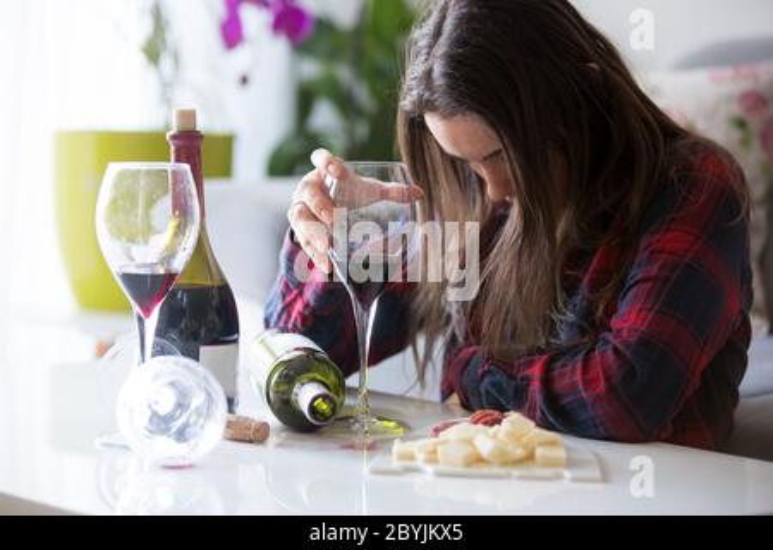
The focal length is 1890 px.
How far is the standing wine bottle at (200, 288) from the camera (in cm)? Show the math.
Opposite edges: (177, 110), (234, 411)
Actual size ~ 26.6 cm
Size in the image = sqrt((234 - 177)**2 + (411 - 110)**2) = 306 px
Depth = focal length * actual size / size in the image = 1890 * 26.6 / 306 = 164.3 cm
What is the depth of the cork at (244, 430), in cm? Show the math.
Opposite edges: (225, 425), (270, 433)
Actual size ~ 3.7 cm
Size in the image = sqrt((270 - 225)**2 + (433 - 425)**2) = 46 px
Depth = focal length * actual size / size in the image = 1890 * 3.7 / 46 = 152.0 cm
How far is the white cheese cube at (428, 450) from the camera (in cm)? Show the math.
Opposite edges: (414, 450), (437, 450)
Actual size ~ 1.8 cm
Size in the image = 437 - 414 = 23 px
Depth = focal length * actual size / size in the image = 1890 * 1.8 / 23 = 147.9 cm
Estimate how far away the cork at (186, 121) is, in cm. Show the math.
Opposite edges: (173, 119), (196, 119)
Actual size ~ 2.0 cm
Size in the image = 196 - 173 = 23 px
Depth = focal length * actual size / size in the image = 1890 * 2.0 / 23 = 164.3 cm
